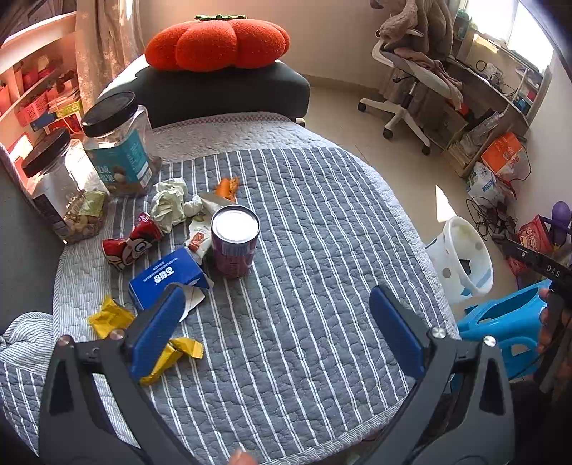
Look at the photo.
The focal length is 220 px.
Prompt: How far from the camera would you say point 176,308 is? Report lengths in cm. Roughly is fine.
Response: Roughly 10 cm

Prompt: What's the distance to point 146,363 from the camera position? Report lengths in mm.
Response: Roughly 62 mm

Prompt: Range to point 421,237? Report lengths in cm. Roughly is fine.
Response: Roughly 74 cm

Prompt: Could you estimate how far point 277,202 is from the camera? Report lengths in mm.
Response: Roughly 359 mm

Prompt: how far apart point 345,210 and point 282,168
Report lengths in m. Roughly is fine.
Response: Roughly 0.14 m

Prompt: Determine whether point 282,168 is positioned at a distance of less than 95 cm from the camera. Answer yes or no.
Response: Yes

